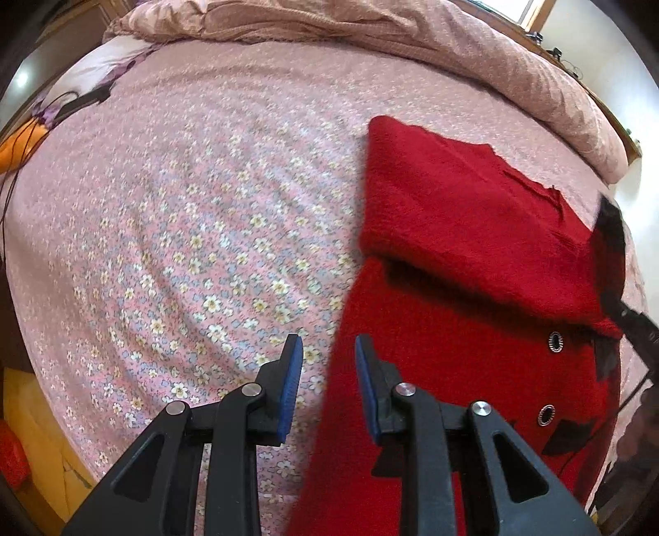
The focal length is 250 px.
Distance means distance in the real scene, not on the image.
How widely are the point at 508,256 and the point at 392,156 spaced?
0.124 meters

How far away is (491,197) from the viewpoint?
18.6cm

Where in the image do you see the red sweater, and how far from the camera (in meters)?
[453,337], 0.154 meters

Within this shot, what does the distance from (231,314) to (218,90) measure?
297mm

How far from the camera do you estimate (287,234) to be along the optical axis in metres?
0.177

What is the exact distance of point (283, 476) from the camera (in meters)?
0.119

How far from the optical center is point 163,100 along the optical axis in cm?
22.9

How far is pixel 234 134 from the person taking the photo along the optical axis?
0.209 m

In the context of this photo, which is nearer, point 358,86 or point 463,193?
point 463,193

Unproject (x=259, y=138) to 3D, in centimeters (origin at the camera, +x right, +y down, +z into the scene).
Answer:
(-6.7, -13.3, 20.9)

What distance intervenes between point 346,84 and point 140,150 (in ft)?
0.908

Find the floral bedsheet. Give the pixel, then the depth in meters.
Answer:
[185, 230], 0.165 meters

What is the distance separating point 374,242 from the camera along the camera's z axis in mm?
157

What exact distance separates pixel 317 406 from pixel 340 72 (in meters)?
0.421

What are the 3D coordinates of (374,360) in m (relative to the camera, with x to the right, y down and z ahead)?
(0.018, 0.033, 0.096)

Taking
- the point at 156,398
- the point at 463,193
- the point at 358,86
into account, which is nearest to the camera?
the point at 156,398

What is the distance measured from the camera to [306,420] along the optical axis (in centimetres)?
13.5

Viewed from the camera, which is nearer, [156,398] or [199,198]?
[156,398]

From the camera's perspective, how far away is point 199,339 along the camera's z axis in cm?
14.2
